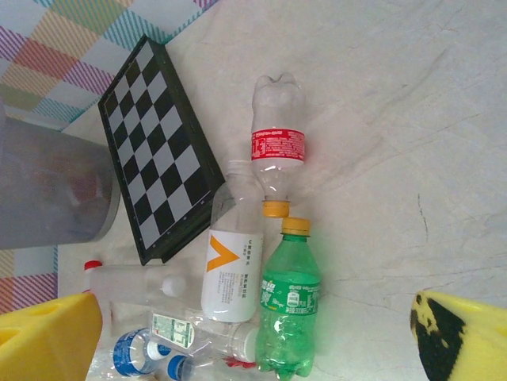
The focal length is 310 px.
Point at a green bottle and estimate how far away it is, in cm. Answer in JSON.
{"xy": [291, 277], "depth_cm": 30.5}
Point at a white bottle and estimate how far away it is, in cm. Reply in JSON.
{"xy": [230, 299], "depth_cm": 34.2}
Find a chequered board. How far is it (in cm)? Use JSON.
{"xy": [168, 188], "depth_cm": 45.9}
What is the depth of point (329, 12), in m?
0.37
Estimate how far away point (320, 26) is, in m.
0.38
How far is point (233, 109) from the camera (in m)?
0.45
